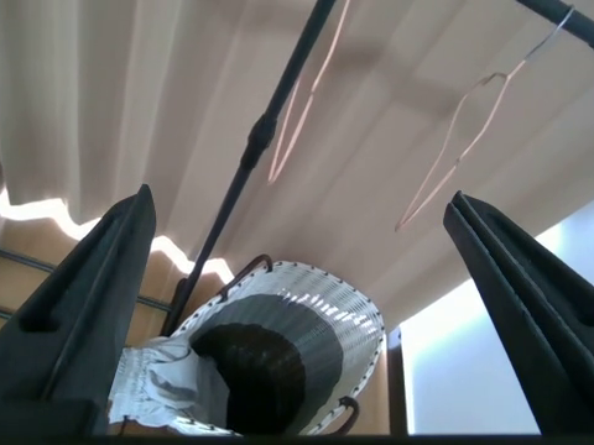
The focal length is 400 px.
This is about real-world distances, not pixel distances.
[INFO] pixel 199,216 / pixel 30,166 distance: 0.475 m
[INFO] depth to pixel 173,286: 1.210 m
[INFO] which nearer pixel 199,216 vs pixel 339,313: pixel 339,313
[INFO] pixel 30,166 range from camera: 1.043 m
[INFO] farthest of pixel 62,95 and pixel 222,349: pixel 222,349
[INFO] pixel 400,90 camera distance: 0.890 m
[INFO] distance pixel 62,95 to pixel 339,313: 0.822 m
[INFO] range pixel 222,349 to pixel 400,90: 0.785 m
